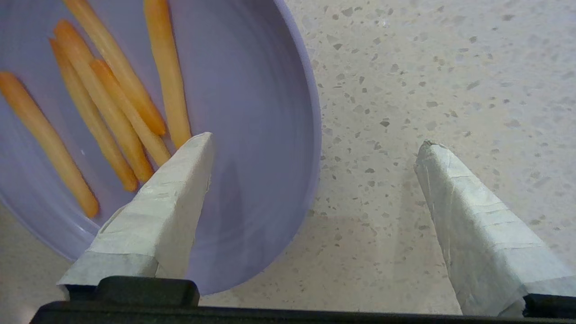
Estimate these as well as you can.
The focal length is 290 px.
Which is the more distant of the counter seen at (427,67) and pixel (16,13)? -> The farther one is pixel (16,13).
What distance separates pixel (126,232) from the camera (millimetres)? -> It's 75mm away.
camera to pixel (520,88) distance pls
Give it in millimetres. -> That's 119mm.
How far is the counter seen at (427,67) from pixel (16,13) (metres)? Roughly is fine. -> It comes to 0.20m.
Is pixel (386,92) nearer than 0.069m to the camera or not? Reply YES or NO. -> NO
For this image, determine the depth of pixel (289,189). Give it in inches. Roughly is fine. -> That's 6in.
